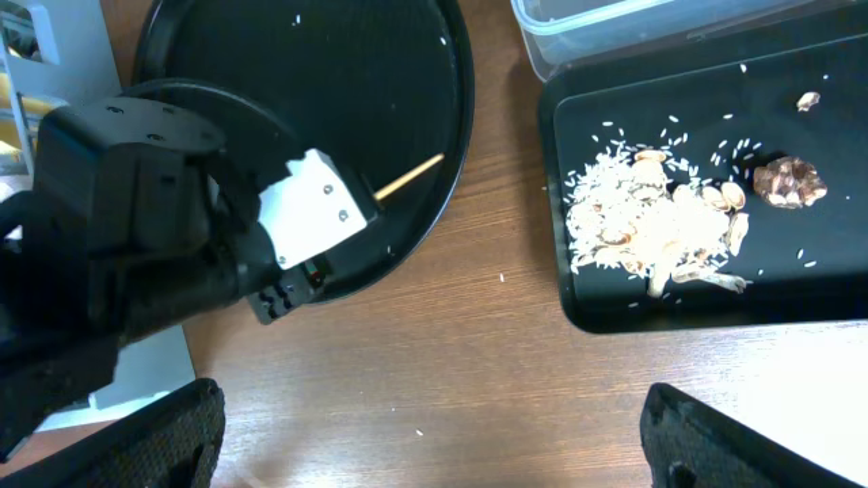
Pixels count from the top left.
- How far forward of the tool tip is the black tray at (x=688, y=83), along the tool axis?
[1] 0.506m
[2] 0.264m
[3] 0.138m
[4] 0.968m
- 2
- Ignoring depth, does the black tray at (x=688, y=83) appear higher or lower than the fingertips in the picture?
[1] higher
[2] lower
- 1
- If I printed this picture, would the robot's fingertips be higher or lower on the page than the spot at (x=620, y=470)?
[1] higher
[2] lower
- 1
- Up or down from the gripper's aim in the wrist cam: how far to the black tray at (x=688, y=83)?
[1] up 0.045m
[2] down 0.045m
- 1
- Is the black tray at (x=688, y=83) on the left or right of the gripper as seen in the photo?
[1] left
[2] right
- 2
